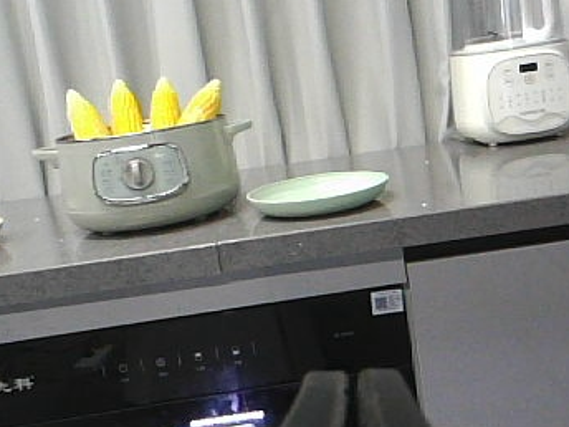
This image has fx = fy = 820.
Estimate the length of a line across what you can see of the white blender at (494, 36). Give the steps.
Actual size: about 21.3 cm
Endpoints: (451, 40), (563, 31)
Size in pixels = sqrt((563 - 451)^2 + (40 - 31)^2) = 112 px
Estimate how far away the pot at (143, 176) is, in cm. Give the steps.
Actual size: about 23.5 cm
Endpoints: (61, 188), (235, 164)
Size in pixels = sqrt((235 - 61)^2 + (188 - 164)^2) = 176 px
Distance from the camera = focal length * actual size / size in pixels = 820 * 23.5 / 176 = 109.5 cm
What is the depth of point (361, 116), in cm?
162.3
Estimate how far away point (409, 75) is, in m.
1.59
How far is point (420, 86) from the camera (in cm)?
161.6
